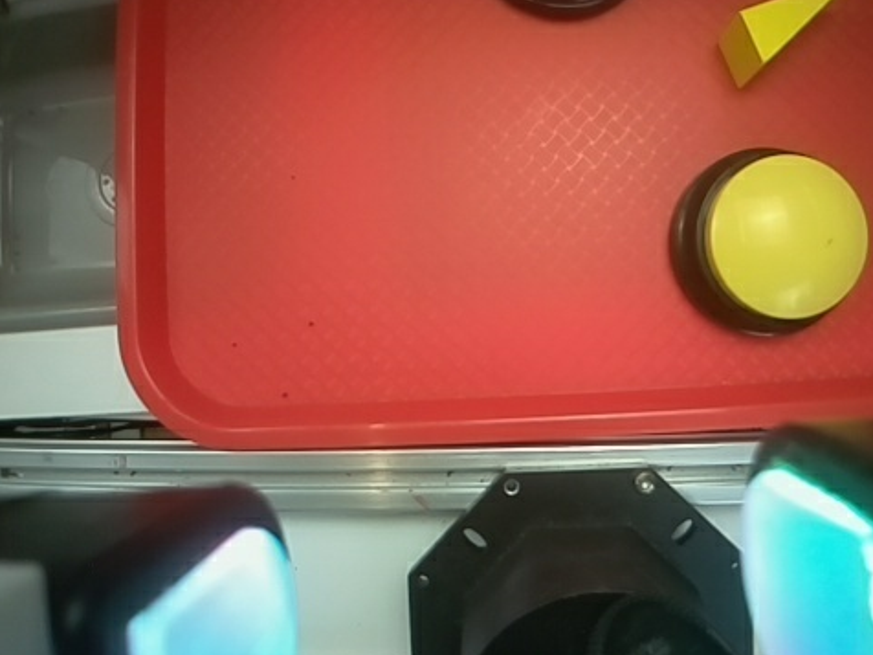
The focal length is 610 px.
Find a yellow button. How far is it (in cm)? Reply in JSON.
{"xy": [787, 224], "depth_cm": 25.5}
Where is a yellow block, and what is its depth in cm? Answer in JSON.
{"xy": [767, 26], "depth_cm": 26.6}
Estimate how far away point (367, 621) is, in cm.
27.9
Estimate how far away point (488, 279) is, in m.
0.289
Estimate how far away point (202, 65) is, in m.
0.290
